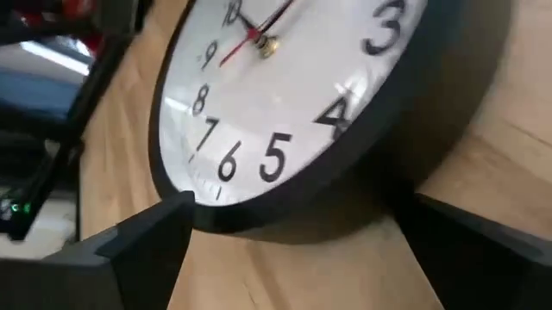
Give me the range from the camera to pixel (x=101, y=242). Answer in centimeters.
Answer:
6.6cm.
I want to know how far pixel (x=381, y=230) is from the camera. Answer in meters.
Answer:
Close to 0.113m.
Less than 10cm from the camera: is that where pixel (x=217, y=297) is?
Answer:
no
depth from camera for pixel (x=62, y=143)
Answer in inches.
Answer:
17.9in, roughly.
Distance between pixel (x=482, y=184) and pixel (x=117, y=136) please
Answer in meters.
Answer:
About 0.363m.
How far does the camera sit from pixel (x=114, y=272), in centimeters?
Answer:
Estimated at 6.2cm.
